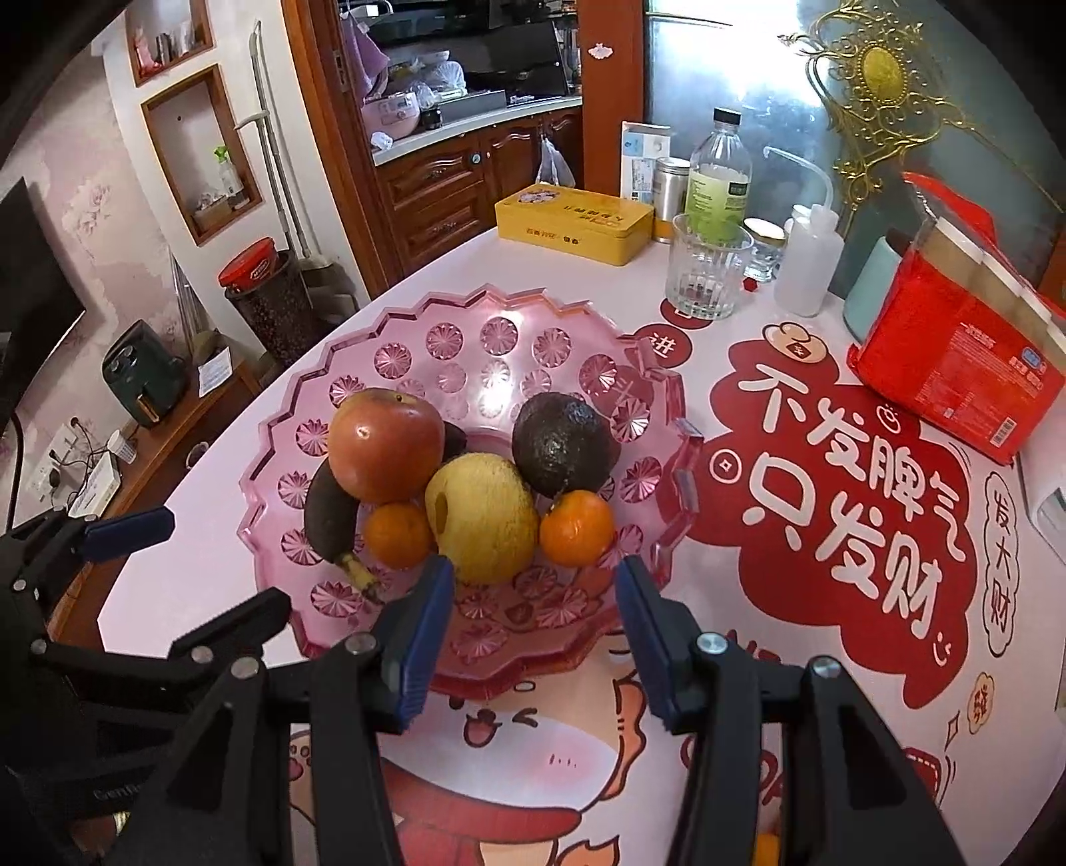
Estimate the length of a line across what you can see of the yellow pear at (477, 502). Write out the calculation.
True size ≈ 6.9 cm
Edges: (460, 455), (506, 581)
Apparent size = √((506 − 460)² + (581 − 455)²) = 134 px
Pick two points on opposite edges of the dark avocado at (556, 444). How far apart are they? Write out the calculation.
True size ≈ 5.6 cm
Edges: (512, 452), (612, 434)
Apparent size = √((612 − 512)² + (452 − 434)²) = 102 px
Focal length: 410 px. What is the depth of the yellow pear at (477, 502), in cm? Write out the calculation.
Distance from the camera = focal length × true size ÷ apparent size = 410 × 6.9 ÷ 134 = 21.1 cm
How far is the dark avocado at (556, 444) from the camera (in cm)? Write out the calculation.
Distance from the camera = focal length × true size ÷ apparent size = 410 × 5.6 ÷ 102 = 22.5 cm
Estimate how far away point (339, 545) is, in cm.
20.9
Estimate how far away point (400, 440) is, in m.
0.208
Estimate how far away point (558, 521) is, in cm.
19.3
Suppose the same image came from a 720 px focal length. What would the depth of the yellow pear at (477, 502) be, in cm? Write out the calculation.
Distance from the camera = focal length × true size ÷ apparent size = 720 × 6.9 ÷ 134 = 37.1 cm
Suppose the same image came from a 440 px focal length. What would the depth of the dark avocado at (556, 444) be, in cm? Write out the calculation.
Distance from the camera = focal length × true size ÷ apparent size = 440 × 5.6 ÷ 102 = 24.2 cm
